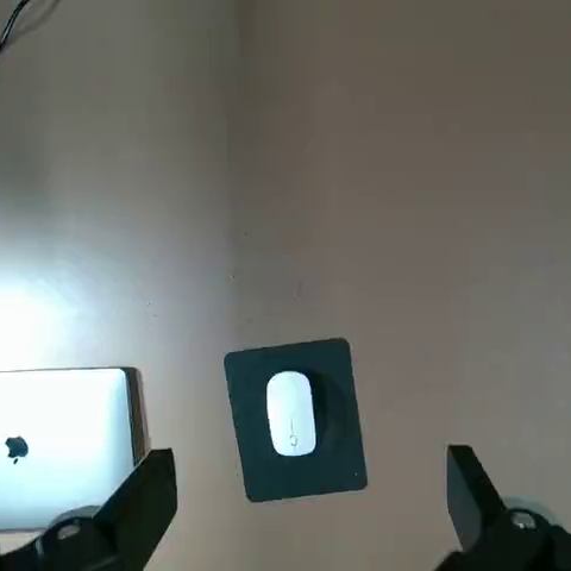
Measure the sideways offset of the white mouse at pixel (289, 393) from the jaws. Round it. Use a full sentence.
Lining my fingers up with the white mouse at pixel (289, 393) takes a sideways move of 6 centimeters to the left.
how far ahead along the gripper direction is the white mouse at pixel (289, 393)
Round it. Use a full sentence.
The along-axis distance from the fingertips to the white mouse at pixel (289, 393) works out to 42 centimeters.
